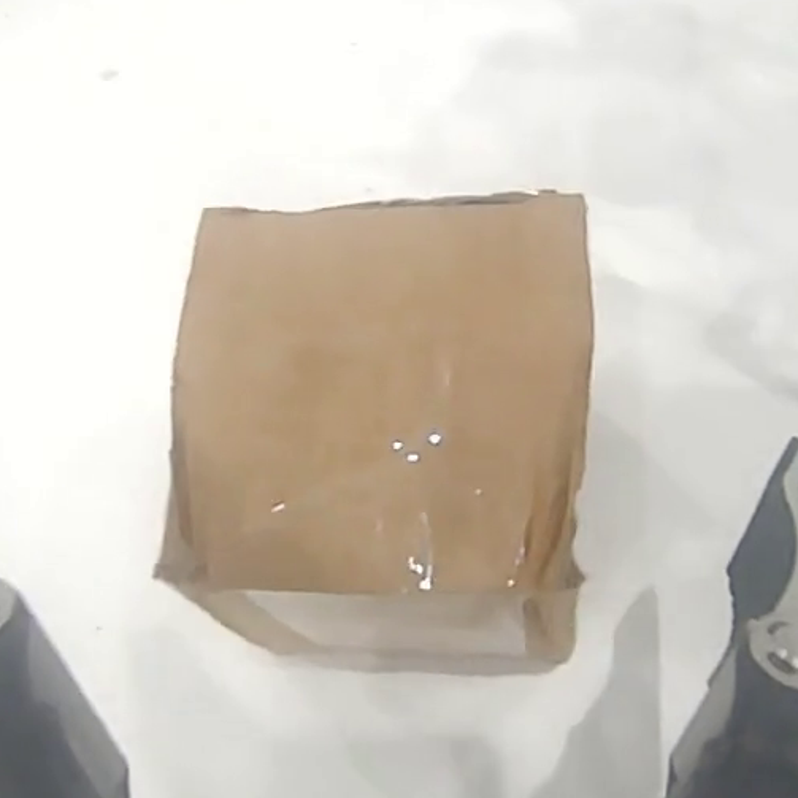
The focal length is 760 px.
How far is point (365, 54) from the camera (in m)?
0.300
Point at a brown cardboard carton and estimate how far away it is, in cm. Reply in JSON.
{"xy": [378, 395], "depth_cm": 13.4}
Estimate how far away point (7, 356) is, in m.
0.264
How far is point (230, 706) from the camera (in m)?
0.200
